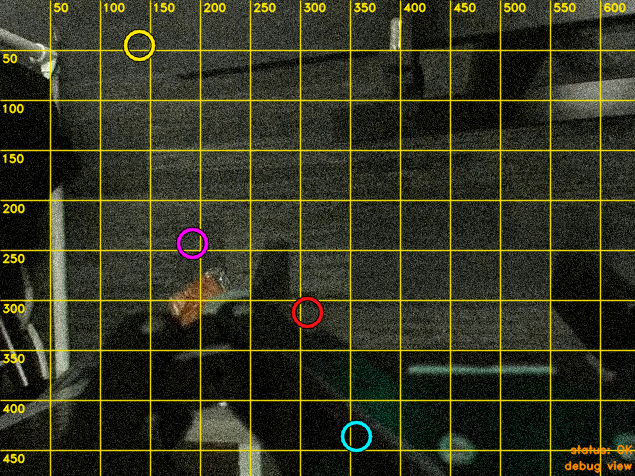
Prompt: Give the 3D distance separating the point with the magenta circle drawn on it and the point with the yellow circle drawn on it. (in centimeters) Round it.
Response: 51

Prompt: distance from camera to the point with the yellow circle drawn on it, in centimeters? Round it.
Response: 123

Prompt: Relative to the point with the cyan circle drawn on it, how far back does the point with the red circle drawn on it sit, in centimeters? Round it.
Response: 104

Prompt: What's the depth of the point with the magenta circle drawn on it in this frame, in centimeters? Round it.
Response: 119

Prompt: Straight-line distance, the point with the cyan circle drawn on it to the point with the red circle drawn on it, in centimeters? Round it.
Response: 105

